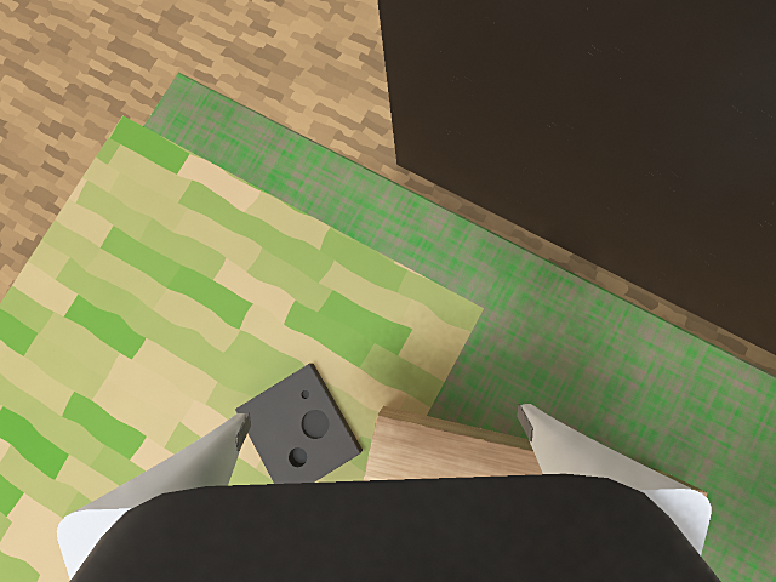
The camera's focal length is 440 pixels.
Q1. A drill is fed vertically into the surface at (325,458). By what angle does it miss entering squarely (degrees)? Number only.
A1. 0

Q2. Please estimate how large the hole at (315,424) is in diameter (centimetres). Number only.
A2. 2

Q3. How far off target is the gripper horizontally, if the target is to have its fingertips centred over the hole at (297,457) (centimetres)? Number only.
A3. 9

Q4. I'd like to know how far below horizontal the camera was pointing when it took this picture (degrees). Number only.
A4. 81

